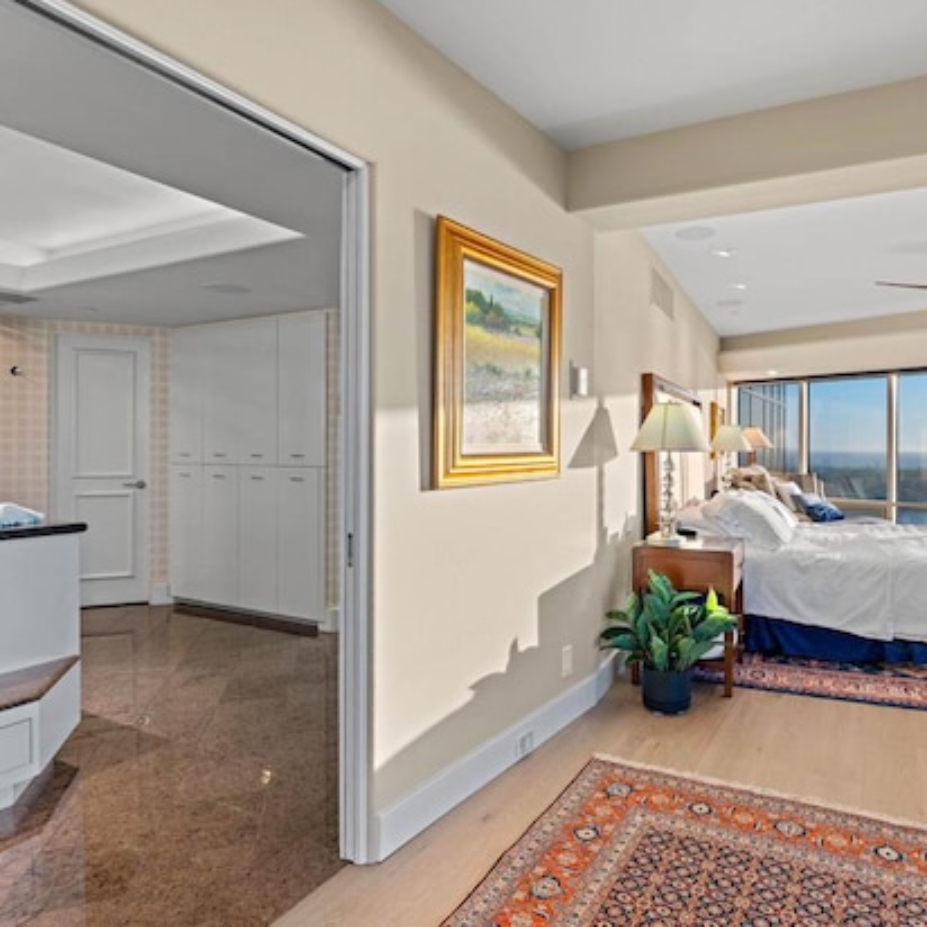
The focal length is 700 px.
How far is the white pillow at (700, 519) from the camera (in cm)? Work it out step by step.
Opposite edges: (675, 519), (719, 520)
Real size ≈ 27.7 cm
Size in the image = √((719 − 675)² + (520 − 519)²) = 44 px
Depth = focal length × real size / size in the image = 700 × 27.7 / 44 = 440.7 cm
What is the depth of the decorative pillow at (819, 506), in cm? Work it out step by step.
Opposite edges: (799, 498), (844, 518)
Real size ≈ 44.0 cm
Size in the image = √((844 − 799)² + (518 − 498)²) = 49 px
Depth = focal length × real size / size in the image = 700 × 44.0 / 49 = 628.6 cm
